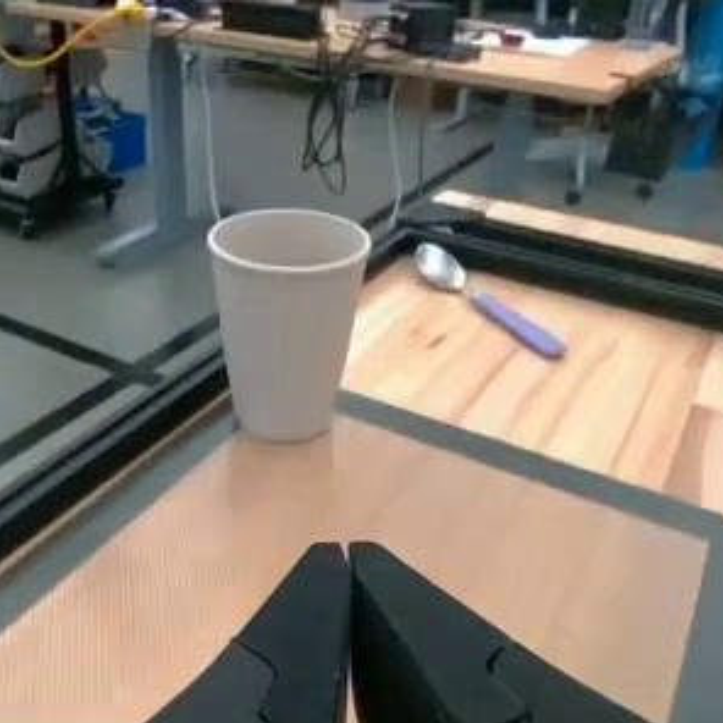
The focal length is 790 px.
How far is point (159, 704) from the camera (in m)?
0.303
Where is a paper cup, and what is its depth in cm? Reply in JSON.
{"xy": [289, 301], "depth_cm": 38.4}
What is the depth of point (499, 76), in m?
1.676
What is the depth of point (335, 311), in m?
0.399
